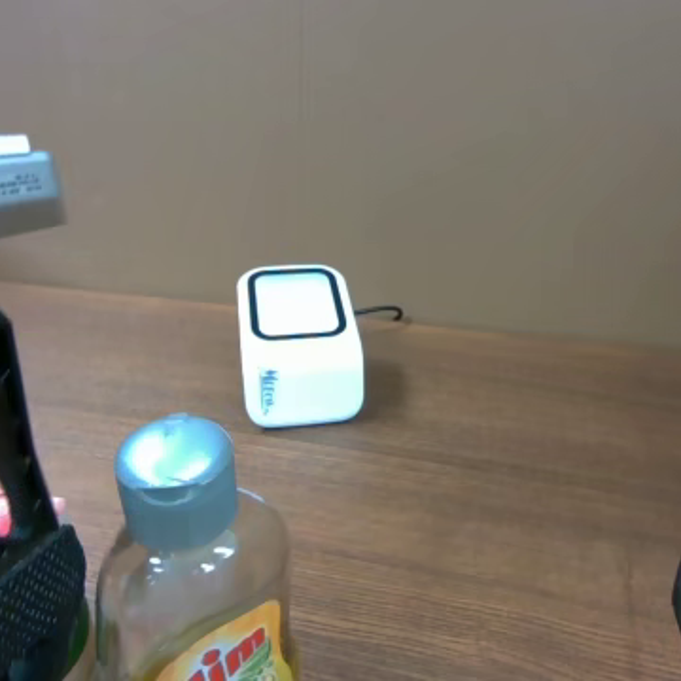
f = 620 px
Query: If rows were numbered upward starting from the bottom edge, which of the white barcode scanner or the bottle near (193, 570) would be in a higher-numbered row?
Result: the white barcode scanner
Query: If the white barcode scanner and the bottle near (193, 570) were towed in a line straight toward the camera, would the white barcode scanner be in front?
Result: no
Query: Turning the image 90 degrees counterclockwise, in which half would the bottle near (193, 570) land, top or bottom?
Result: bottom
Query: If objects in the photo were listed from top to bottom, which of the bottle near (193, 570) or the white barcode scanner would come earlier?
Result: the white barcode scanner
